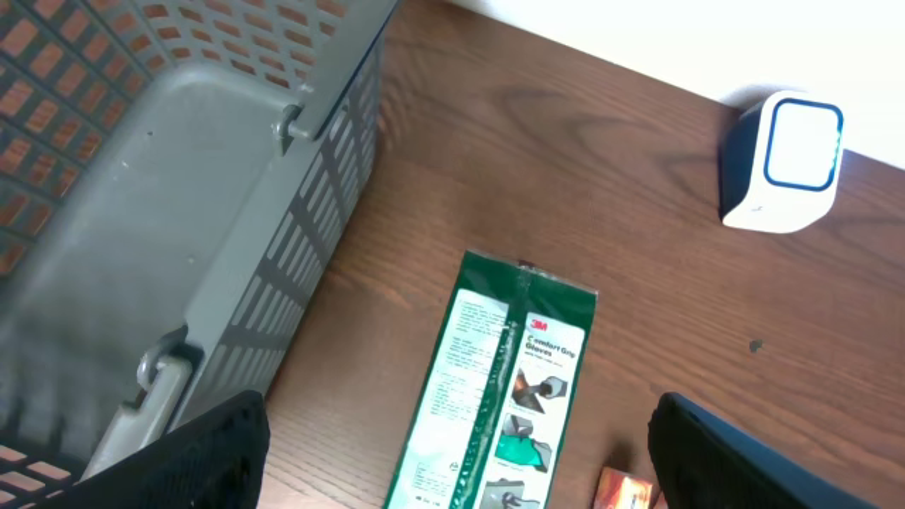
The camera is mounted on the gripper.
<question>the move, not forward, that aims the claw at the green packet at (482,447)? I need it in cm.</question>
<answer>right by 2.4, down by 25.8</answer>
<question>The green packet at (482,447): still ahead of the fingertips after they advance 16 centimetres in the direction they face? True or false?</question>
<answer>true</answer>
